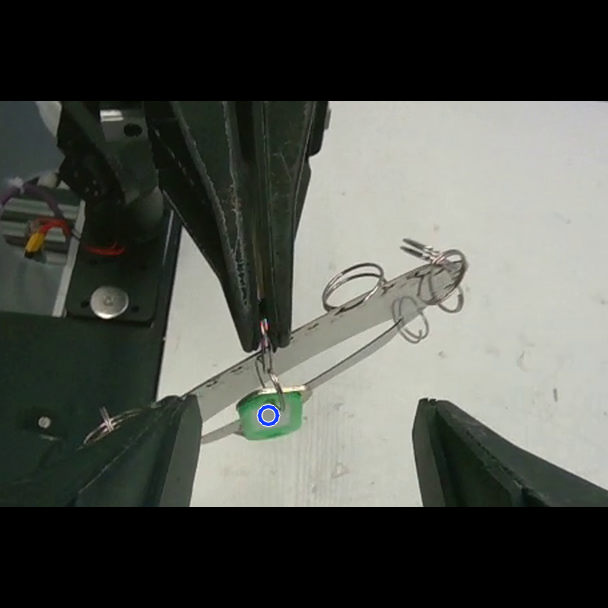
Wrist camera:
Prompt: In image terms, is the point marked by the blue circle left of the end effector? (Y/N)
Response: Y.

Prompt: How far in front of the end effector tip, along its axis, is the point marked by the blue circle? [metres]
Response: 0.017

